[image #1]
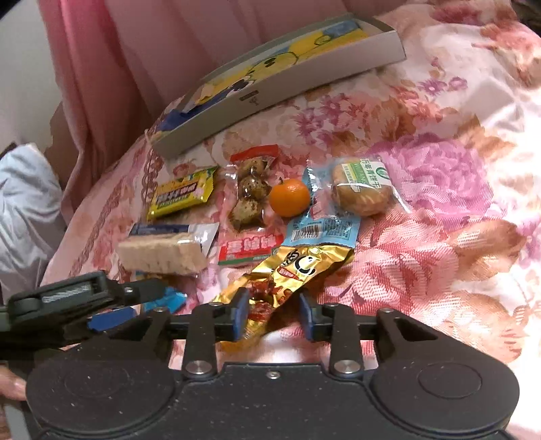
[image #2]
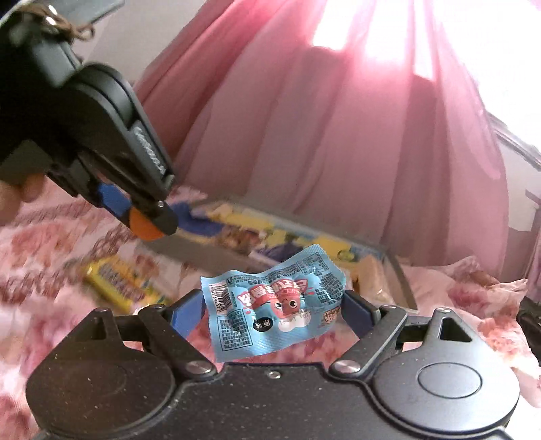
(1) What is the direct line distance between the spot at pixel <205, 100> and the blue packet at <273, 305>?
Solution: It's about 25.8 inches.
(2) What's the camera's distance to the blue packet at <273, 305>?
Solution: The camera is 5.0 inches from the blue packet at <273, 305>.
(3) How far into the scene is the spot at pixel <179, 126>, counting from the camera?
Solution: It's 24.6 inches away.
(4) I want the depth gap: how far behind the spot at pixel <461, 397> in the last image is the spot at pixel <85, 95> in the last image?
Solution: Depth difference is 1.2 inches.
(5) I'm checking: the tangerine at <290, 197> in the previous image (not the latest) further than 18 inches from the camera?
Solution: Nope.
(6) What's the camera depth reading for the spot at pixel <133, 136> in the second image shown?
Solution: Roughly 3.6 inches.
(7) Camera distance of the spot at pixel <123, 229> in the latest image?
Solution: 12.4 inches from the camera.
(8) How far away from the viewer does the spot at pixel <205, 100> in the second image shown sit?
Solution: The depth is 23.9 inches.
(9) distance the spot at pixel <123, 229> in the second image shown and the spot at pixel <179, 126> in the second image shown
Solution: That's roughly 16.8 inches.
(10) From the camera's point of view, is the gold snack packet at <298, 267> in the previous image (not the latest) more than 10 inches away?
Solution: Nope.
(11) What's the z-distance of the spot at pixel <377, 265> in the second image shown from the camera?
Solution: The spot at pixel <377, 265> in the second image shown sits about 12.9 inches away.
